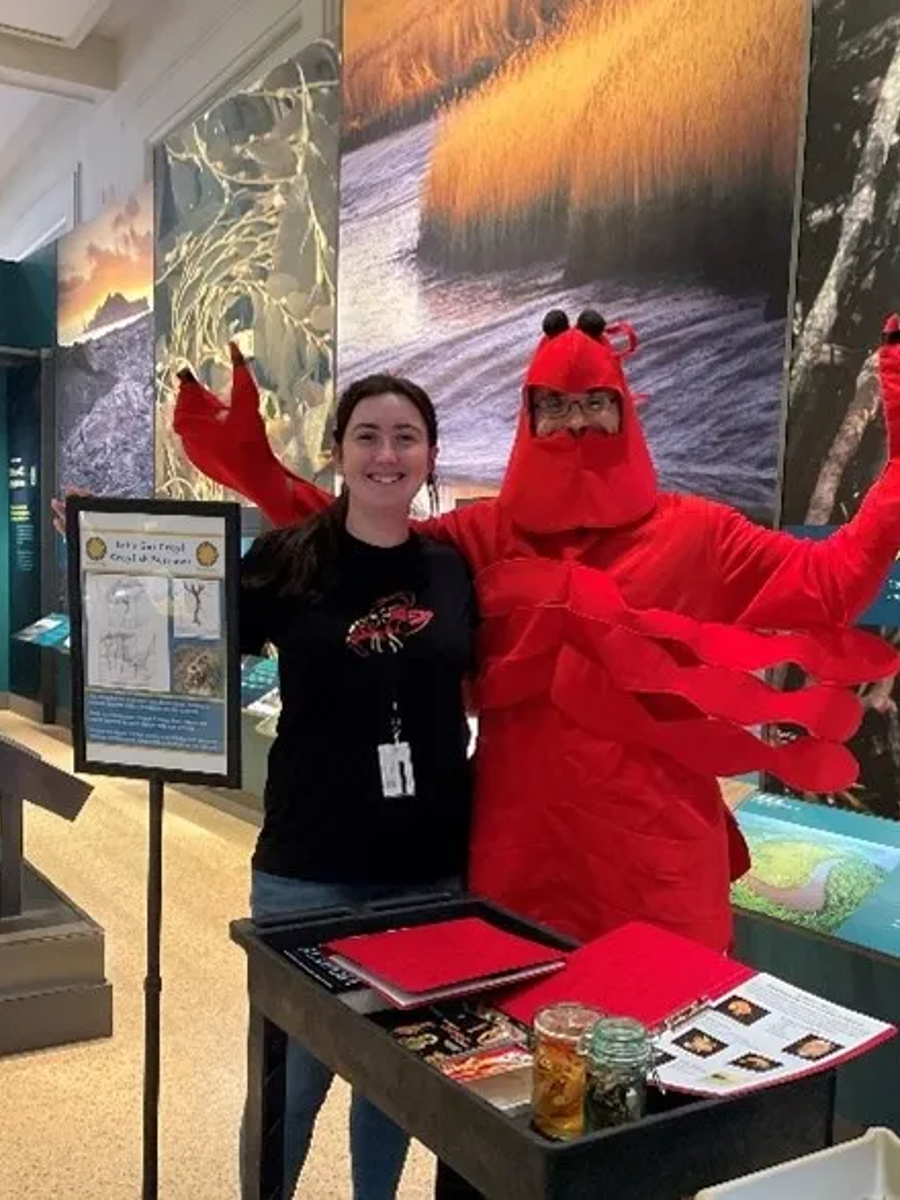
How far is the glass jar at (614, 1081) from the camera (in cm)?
94.0
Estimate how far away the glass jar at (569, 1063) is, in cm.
94.9
